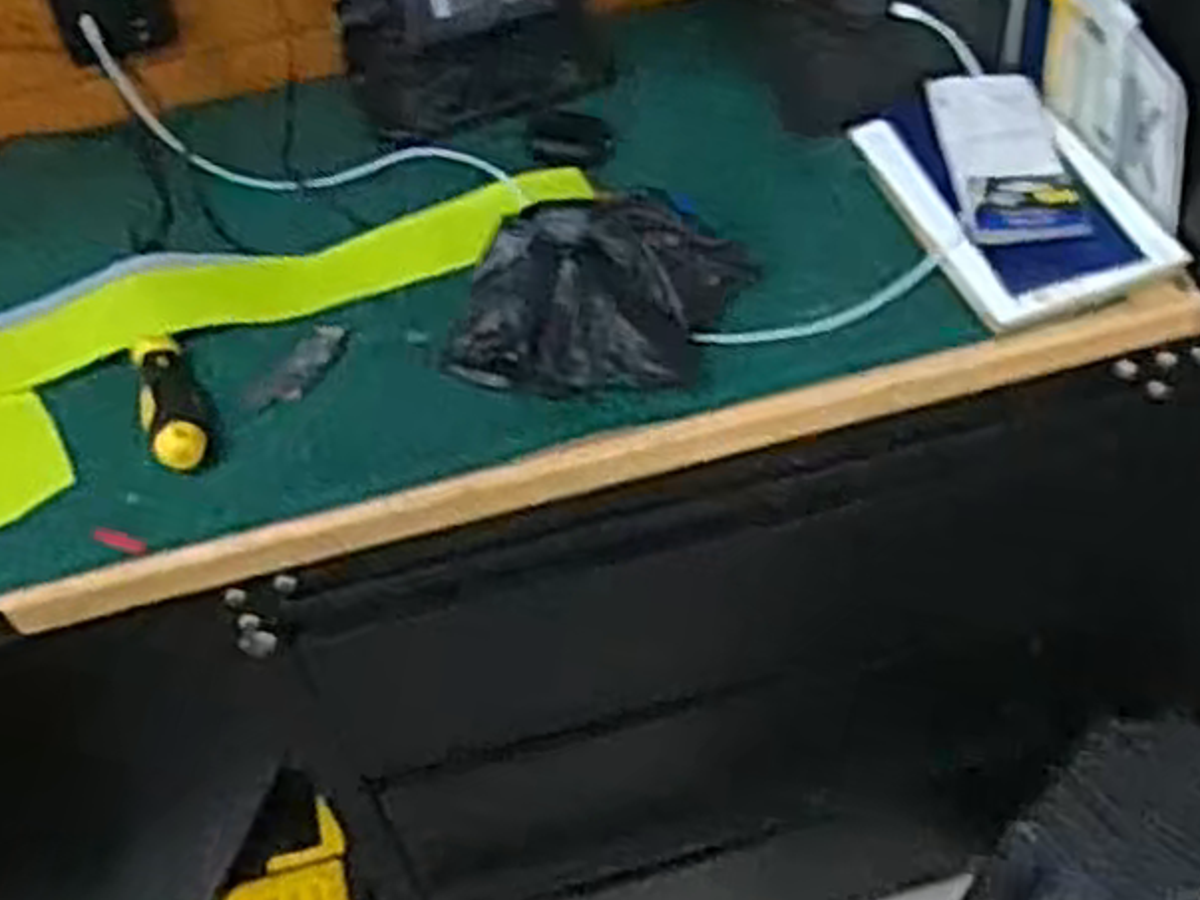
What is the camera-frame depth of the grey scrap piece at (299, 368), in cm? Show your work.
Edges: (343, 325), (258, 413)
Real size across the line of sight ≈ 8.1 cm
Size in pixels = √((343 - 258)² + (413 - 325)²) = 122 px
Focal length ≈ 1410 px
Depth = focal length · real size / size in pixels = 1410 · 8.1 / 122 = 93.6 cm
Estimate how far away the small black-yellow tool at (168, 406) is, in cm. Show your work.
Edges: (162, 338), (185, 474)
Real size across the line of sight ≈ 8.9 cm
Size in pixels = √((185 - 162)² + (474 - 338)²) = 138 px
Depth = focal length · real size / size in pixels = 1410 · 8.9 / 138 = 90.9 cm
